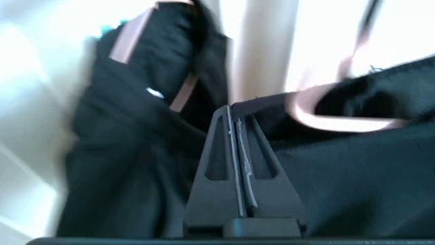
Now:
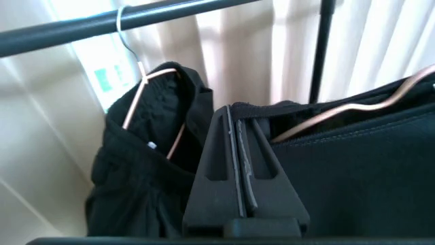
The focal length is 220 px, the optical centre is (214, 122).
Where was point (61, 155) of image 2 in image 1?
[50, 102]
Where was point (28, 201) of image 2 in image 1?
[17, 150]
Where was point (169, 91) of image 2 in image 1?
[178, 31]
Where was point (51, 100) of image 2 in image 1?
[35, 34]
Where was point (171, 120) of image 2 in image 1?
[179, 68]
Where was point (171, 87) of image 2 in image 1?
[181, 26]
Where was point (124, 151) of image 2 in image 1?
[116, 94]
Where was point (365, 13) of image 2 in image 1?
out of view
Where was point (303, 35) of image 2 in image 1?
out of view
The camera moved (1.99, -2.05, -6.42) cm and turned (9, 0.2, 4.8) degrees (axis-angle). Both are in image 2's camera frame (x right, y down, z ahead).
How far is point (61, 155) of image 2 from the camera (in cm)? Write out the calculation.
Match in image 1: (50, 102)
Lens distortion: small
Corrected for the turn = (50, 102) rotated by (-9, -0.2, -4.8) degrees = (49, 151)
Parallax in x = 49 − 61 = -12 px
Pixels from centre = 49 − 214 = -165 px
Depth = (focal length × move right − pixels from centre × move ahead) / parallax = (220 × 1.99 − (-165) × (-6.42)) / (-12) = (437.8 − 1059.3) / (-12) = -621.5 / (-12) = 51.8 cm
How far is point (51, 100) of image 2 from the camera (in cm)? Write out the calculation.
Match in image 1: (35, 34)
Lens distortion: small
Corrected for the turn = (35, 34) rotated by (-9, -0.2, -4.8) degrees = (36, 86)
Parallax in x = 36 − 51 = -15 px
Pixels from centre = 36 − 214 = -178 px
Depth = (focal length × move right − pixels from centre × move ahead) / parallax = (220 × 1.99 − (-178) × (-6.42)) / (-15) = (437.8 − 1142.76) / (-15) = -704.96 / (-15) = 47.0 cm
